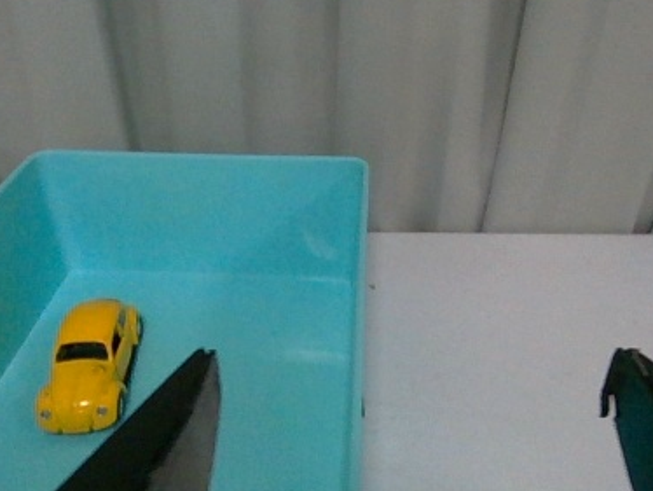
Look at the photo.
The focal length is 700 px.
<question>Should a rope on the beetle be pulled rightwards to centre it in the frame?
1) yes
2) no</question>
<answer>1) yes</answer>
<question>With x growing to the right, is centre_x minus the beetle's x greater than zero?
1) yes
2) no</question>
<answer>1) yes</answer>
